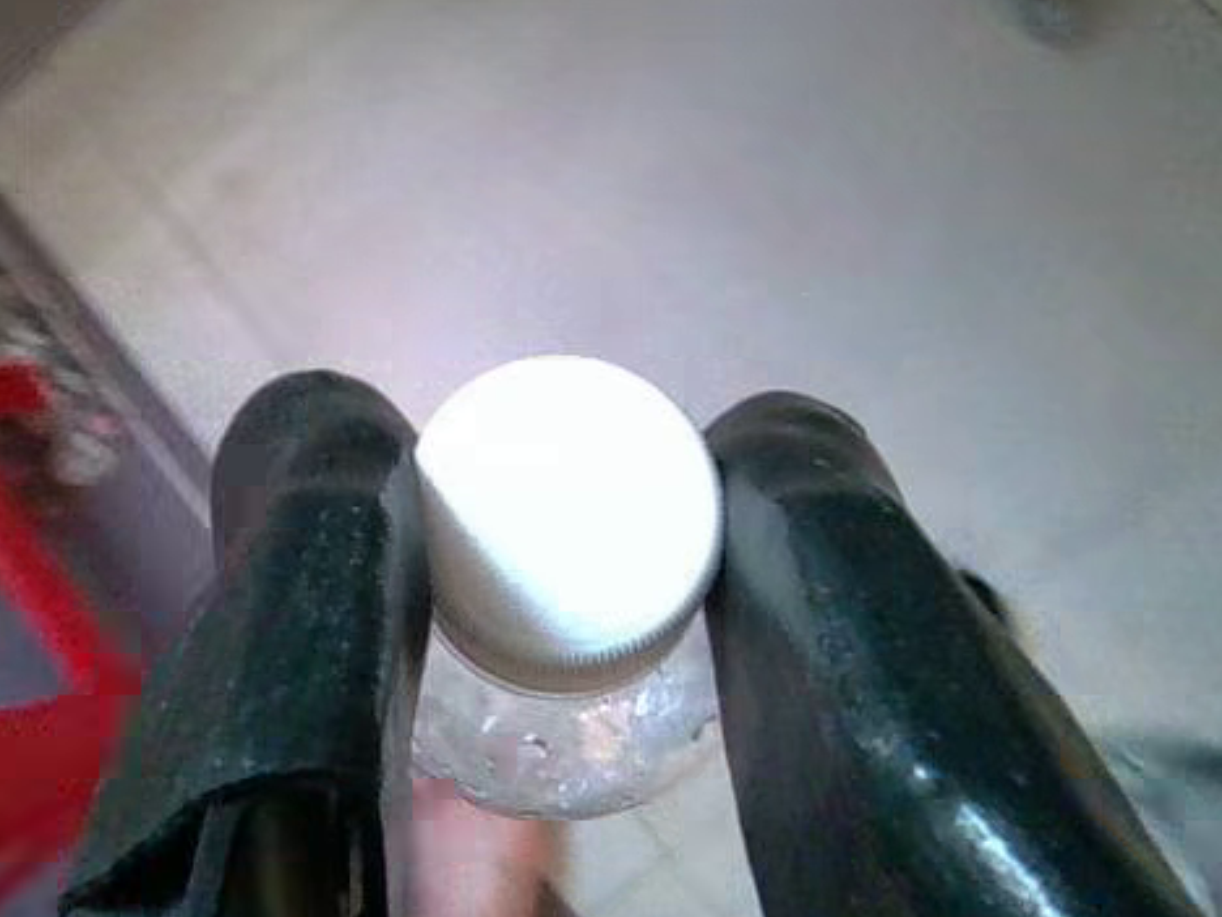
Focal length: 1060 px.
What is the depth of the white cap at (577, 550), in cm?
9.2
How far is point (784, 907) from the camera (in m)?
0.071
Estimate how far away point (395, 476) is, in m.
0.081
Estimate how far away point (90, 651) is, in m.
0.651
